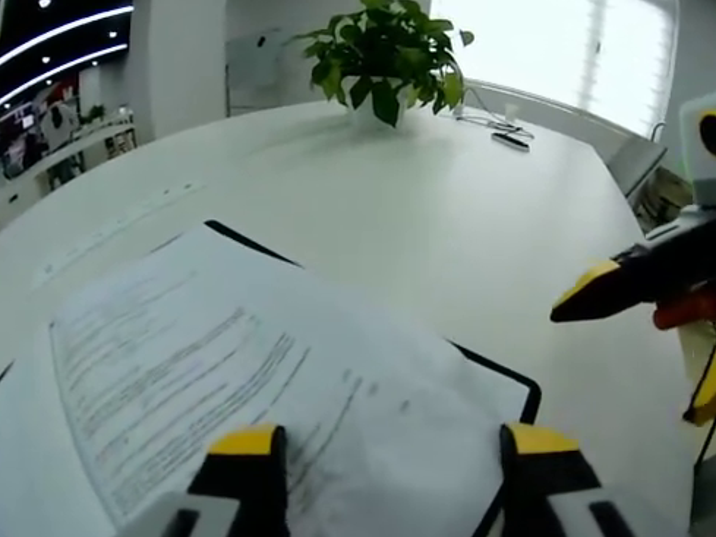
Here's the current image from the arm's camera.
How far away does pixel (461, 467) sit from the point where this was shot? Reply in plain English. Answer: I'd estimate 10 cm.
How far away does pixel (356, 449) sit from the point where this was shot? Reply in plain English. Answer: I'd estimate 11 cm.
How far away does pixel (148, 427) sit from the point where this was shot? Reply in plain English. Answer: I'd estimate 11 cm.
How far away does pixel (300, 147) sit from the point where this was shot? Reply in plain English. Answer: I'd estimate 52 cm.
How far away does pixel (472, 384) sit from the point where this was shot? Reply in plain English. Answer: I'd estimate 14 cm.
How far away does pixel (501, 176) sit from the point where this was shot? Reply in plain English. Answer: I'd estimate 45 cm.
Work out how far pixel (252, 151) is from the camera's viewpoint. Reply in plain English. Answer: I'd estimate 51 cm.
